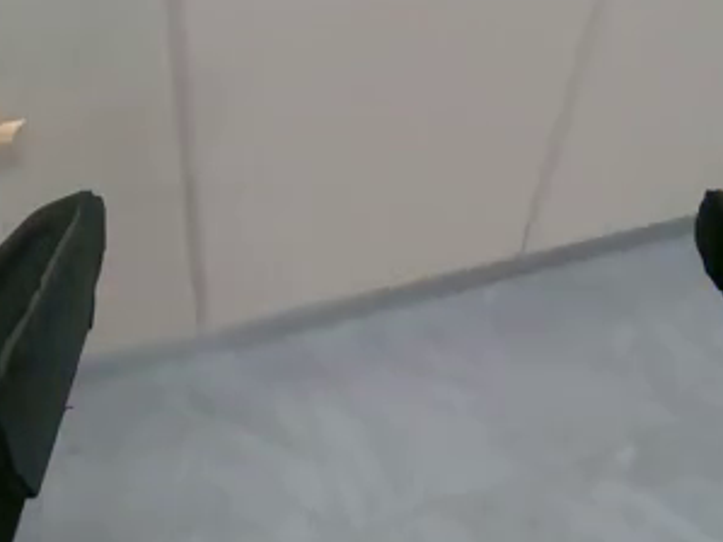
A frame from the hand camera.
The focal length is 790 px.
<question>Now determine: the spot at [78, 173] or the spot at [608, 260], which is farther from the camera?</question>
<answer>The spot at [608, 260].</answer>
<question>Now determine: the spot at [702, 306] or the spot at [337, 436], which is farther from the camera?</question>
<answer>The spot at [702, 306].</answer>
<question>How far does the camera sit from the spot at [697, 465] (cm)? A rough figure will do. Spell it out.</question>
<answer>One hundred three centimetres.</answer>
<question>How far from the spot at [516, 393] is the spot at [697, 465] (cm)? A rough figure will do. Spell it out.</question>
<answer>Twenty-five centimetres.</answer>
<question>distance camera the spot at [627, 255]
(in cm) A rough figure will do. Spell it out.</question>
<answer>One hundred seventeen centimetres.</answer>
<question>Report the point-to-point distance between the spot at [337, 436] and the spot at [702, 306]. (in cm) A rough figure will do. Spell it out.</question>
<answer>Fifty-seven centimetres.</answer>
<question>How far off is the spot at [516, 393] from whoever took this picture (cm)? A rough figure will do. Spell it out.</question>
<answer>One hundred four centimetres.</answer>
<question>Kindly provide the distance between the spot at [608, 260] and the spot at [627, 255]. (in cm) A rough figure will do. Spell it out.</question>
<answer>Three centimetres.</answer>
